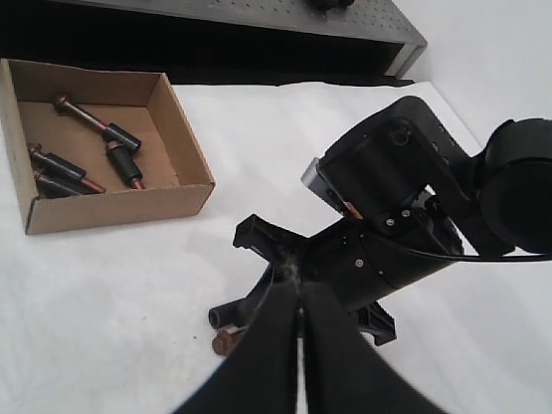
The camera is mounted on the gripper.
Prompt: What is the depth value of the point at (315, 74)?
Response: Close to 0.792m.

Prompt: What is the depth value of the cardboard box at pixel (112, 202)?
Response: Close to 0.405m.

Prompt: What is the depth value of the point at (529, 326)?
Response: Close to 0.625m.

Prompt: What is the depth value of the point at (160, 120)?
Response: Close to 0.521m.

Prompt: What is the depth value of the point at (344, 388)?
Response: Close to 0.074m.

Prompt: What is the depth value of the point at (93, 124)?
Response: Close to 0.478m.

